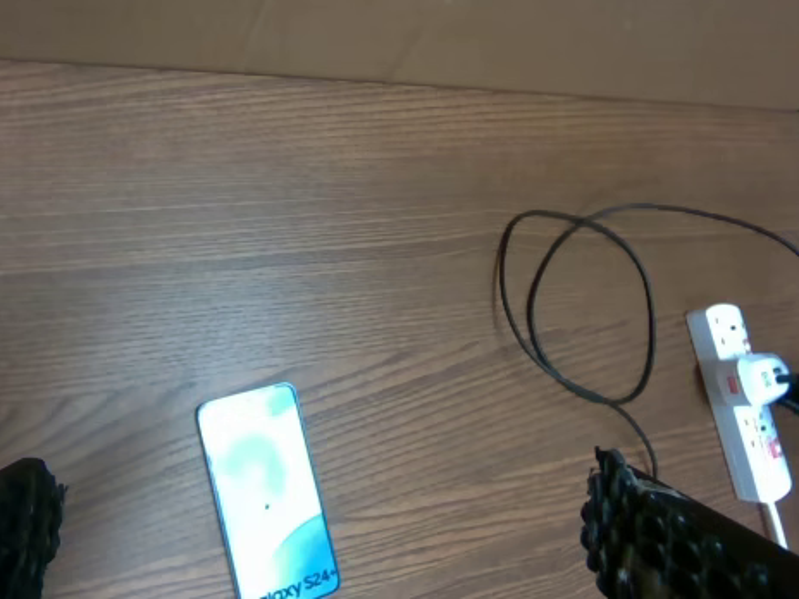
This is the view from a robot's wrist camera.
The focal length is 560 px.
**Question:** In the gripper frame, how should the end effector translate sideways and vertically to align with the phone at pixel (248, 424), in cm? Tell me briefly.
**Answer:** Shift 5.9 centimetres left and 19.8 centimetres down.

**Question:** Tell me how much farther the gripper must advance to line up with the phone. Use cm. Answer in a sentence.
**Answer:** The forward distance from the fingertips along the gripper's pointing direction to the phone is 25.6 centimetres.

